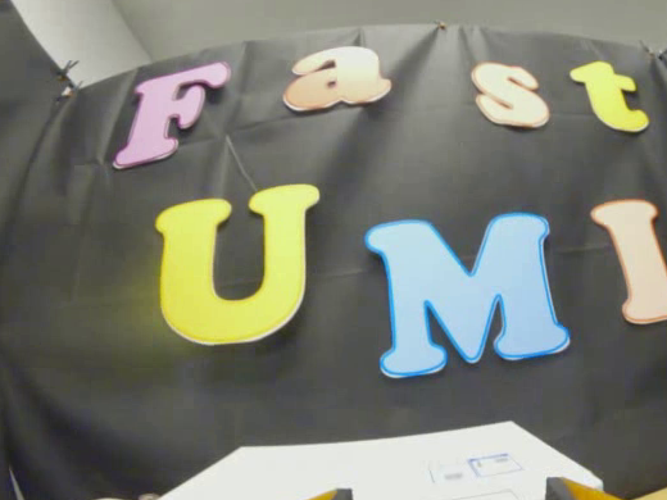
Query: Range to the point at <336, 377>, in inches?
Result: 26.7
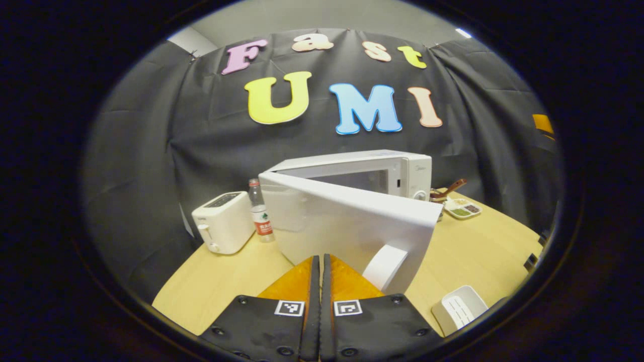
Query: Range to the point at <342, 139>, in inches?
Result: 29.1
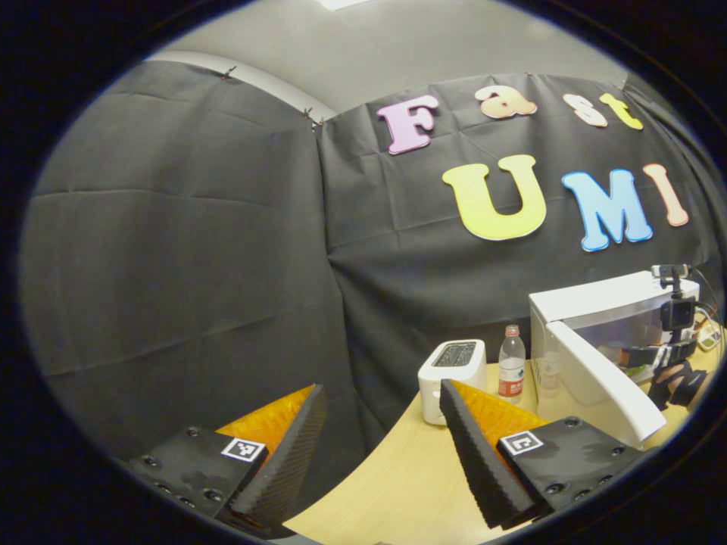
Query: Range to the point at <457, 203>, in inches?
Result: 29.7
